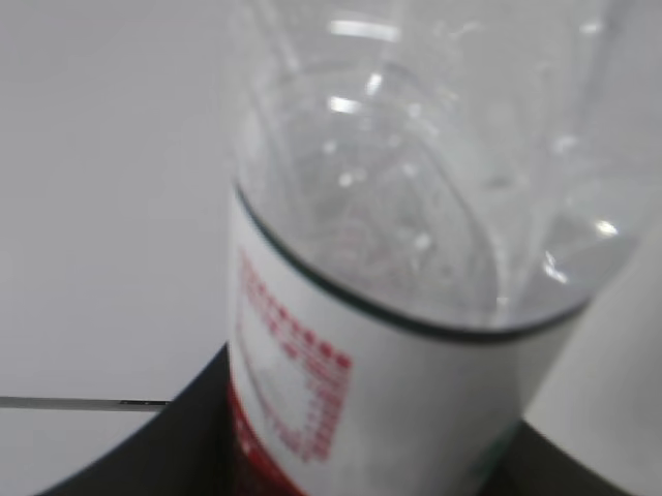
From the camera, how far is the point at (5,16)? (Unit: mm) About 318 mm
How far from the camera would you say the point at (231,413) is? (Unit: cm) About 8.6 cm
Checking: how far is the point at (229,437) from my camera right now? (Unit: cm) About 8.2 cm
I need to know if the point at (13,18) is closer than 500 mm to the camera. Yes
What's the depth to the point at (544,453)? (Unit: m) About 0.076 m
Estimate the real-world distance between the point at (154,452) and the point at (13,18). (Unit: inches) About 13.5 in
